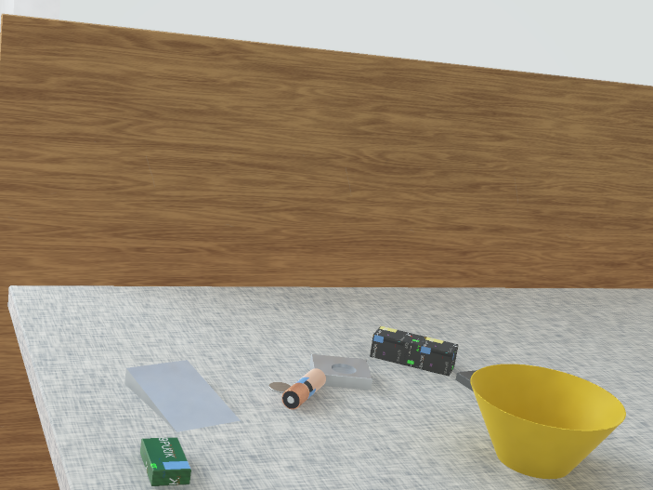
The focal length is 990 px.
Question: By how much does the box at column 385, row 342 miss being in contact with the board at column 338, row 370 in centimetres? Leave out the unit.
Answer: 4.3

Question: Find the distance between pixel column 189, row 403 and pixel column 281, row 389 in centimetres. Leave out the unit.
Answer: 11.4

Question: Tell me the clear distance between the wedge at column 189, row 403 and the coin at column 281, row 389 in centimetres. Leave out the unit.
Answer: 6.8

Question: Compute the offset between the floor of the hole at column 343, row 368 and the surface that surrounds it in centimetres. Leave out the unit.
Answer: 0.4

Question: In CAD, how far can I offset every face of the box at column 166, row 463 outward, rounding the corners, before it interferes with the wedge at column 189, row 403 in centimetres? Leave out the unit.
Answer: 3.9

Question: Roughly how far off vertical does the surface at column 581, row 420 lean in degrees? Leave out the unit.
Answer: 29

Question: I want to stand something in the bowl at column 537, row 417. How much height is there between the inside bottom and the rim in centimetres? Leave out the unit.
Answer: 6.5

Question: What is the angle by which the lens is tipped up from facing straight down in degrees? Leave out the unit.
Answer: 75

